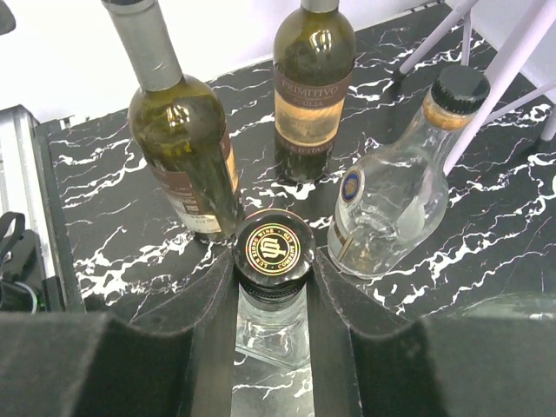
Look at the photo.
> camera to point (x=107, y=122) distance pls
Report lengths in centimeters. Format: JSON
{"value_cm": 49.1}
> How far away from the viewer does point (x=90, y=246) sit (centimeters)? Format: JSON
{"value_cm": 40.9}
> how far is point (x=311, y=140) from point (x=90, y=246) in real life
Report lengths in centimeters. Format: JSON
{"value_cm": 29.1}
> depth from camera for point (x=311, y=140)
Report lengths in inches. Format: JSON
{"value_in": 14.0}
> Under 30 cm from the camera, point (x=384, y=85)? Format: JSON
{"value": false}
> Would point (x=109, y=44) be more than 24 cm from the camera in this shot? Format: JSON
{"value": true}
